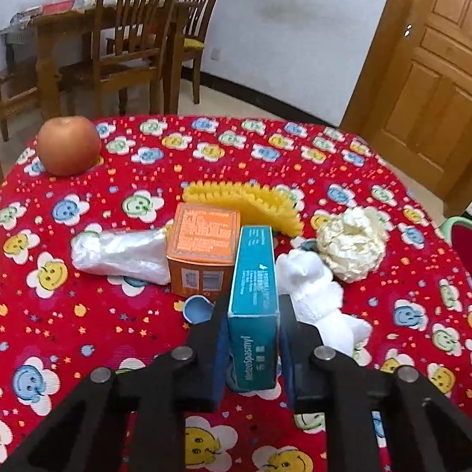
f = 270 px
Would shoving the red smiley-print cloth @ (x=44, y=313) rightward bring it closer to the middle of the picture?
yes
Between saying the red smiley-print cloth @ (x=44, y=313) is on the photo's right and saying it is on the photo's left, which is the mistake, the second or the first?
the first
